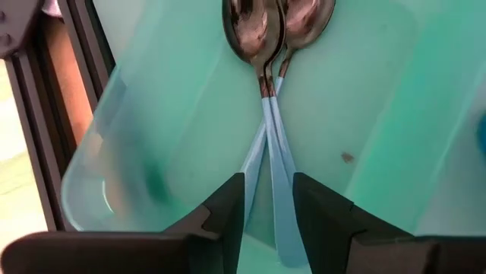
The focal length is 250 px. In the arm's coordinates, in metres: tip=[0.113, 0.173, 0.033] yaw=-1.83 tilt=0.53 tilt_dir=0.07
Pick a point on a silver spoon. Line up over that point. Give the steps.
Silver spoon: at (254, 26)
Spot straight below the gripper: (275, 180)
Error right in the image ~ -0.010 m
Error up in the image ~ 0.095 m
Image right, in the arm's axes = (cos(yaw), sin(yaw)) = (cos(-1.83), sin(-1.83)) = (-0.256, -0.967)
Image up, in the arm's axes = (-sin(yaw), cos(yaw)) = (0.967, -0.256)
Move = error right * image right + error up * image up = -0.010 * (-0.256, -0.967) + 0.095 * (0.967, -0.256) = (0.094, -0.015) m
Goal = tip + move = (0.113, 0.173) + (0.094, -0.015) = (0.207, 0.158) m
Length of the move = sqrt(0.094**2 + (-0.015)**2) = 0.095 m
Already lined up (within 0.02 m)? 0.095 >= 0.02, so no
